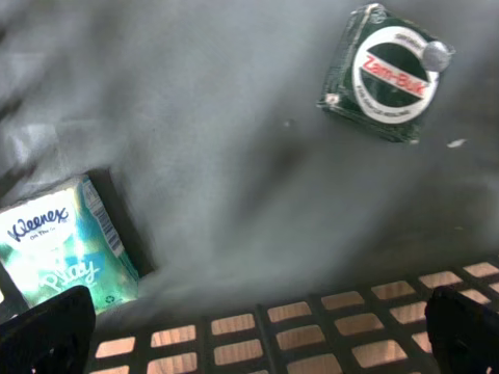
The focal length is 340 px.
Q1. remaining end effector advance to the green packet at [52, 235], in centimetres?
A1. ~7.5 centimetres.

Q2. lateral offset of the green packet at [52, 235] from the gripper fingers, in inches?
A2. 4.2 inches left.

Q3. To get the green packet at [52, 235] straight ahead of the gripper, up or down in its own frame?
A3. Down.

